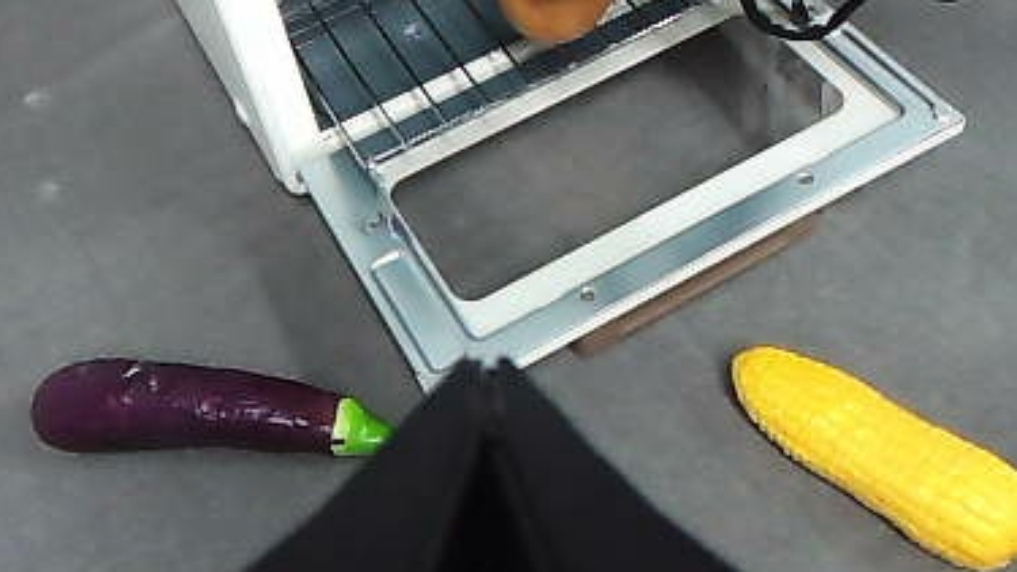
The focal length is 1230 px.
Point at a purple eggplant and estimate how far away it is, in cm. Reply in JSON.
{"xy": [112, 405], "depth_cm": 55.8}
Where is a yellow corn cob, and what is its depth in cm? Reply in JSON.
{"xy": [955, 500], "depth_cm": 48.5}
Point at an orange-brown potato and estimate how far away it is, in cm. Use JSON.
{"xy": [551, 12], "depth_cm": 60.2}
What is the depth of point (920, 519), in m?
0.49
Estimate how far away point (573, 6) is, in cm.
60.1
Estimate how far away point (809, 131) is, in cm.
59.3
